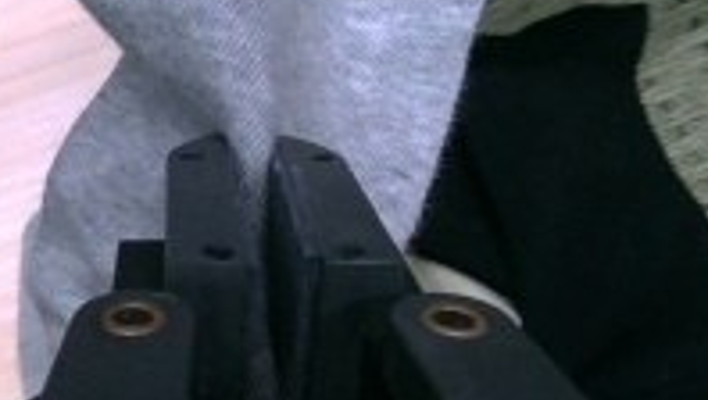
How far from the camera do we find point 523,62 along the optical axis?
0.289m

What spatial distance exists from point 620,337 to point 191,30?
0.200m

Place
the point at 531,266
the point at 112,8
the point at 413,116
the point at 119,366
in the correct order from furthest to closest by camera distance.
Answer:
1. the point at 531,266
2. the point at 413,116
3. the point at 112,8
4. the point at 119,366

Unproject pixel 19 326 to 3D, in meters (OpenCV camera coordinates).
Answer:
(-0.124, 0.047, 0.271)

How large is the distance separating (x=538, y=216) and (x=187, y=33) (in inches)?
7.10

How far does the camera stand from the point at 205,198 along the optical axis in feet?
0.313

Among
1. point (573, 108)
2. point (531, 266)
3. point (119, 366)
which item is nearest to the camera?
point (119, 366)

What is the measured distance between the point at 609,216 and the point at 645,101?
0.202 ft

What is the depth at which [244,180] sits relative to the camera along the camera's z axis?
11.3cm

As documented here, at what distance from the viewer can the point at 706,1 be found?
0.329m

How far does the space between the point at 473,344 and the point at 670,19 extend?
0.283 m

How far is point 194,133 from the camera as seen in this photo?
0.417 feet

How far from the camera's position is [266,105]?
11.4cm

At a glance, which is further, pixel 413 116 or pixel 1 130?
pixel 1 130

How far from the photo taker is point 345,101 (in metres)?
0.139

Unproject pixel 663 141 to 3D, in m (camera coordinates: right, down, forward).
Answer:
(0.110, -0.022, 0.311)

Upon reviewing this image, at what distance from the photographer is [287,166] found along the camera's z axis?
0.350ft

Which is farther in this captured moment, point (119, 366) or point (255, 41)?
point (255, 41)

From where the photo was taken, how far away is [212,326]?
0.084 metres

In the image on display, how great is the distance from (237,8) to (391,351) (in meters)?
0.055

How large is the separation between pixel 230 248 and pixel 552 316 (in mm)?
191

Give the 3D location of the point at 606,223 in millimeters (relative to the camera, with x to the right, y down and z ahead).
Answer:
(80, 8, 275)

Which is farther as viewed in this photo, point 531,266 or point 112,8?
point 531,266
